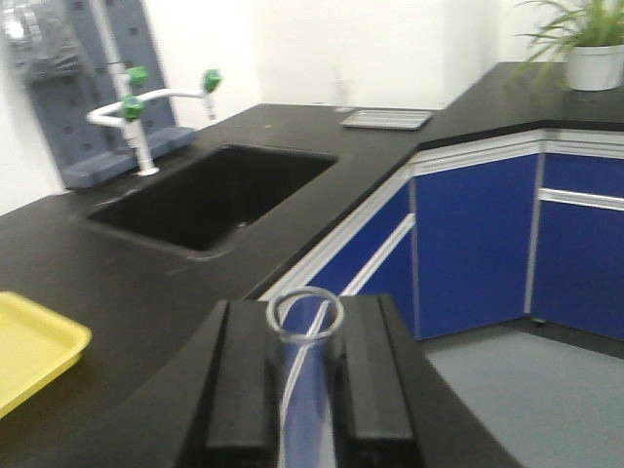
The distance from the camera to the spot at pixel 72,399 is 23 in.
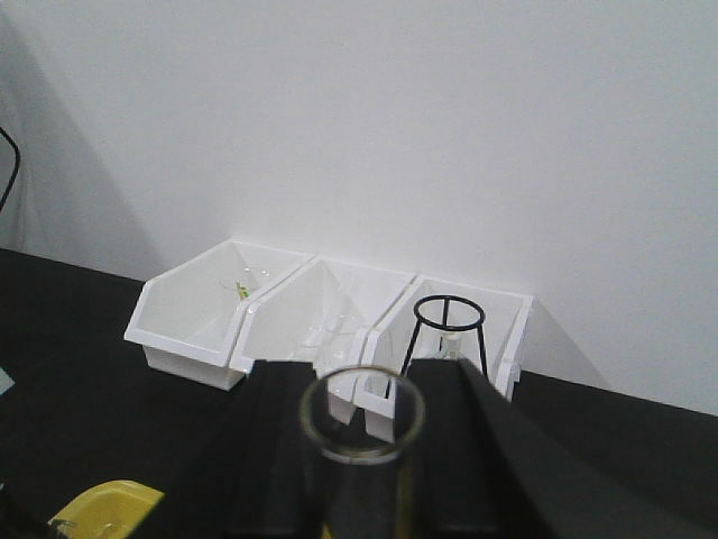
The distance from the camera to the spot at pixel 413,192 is 29 in.
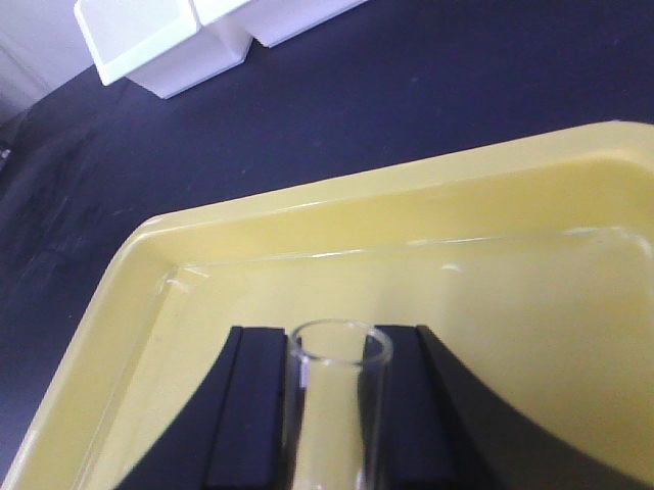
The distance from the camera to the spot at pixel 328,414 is 4 in.
